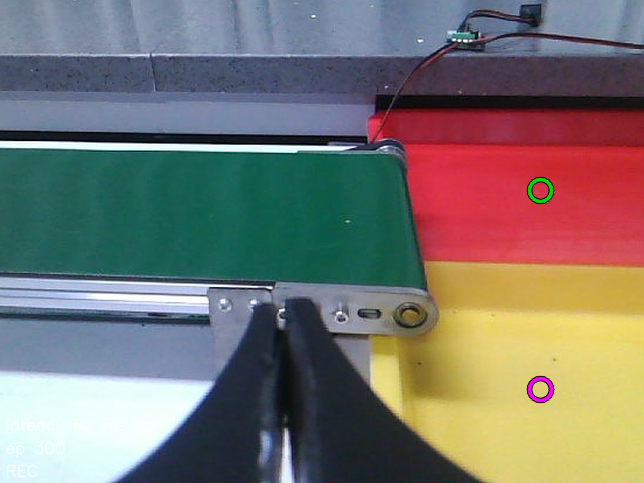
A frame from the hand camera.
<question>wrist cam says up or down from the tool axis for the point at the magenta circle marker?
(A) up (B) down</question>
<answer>(B)</answer>
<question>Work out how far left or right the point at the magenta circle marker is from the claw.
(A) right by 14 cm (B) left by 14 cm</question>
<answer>(A)</answer>
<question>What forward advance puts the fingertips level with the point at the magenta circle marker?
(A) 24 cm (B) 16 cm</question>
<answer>(B)</answer>
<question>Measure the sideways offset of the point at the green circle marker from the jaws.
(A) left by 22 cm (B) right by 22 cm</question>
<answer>(B)</answer>
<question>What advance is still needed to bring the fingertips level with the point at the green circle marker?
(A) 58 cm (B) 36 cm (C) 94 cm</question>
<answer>(B)</answer>
